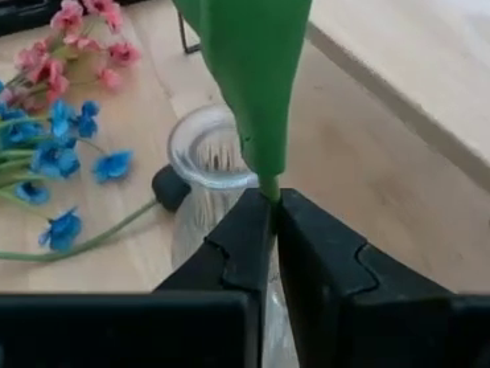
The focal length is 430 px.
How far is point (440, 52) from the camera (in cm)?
19.8
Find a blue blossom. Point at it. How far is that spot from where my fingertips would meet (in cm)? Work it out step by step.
Where the fingertips would meet: pixel (269, 204), depth ≈ 10.9 cm
Blue blossom: pixel (110, 168), depth ≈ 35.2 cm
Ahead = object depth - fingertip depth = 35.2 - 10.9 = 24.3 cm
Right of the fingertips ≈ -10.8 cm
Down from the fingertips ≈ 1.2 cm
Distance = √(ahead² + right² + down²) = √(24.3² + (-10.8)² + 1.2²) = 26.6 cm
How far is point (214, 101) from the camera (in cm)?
41.2
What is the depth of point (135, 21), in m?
0.53
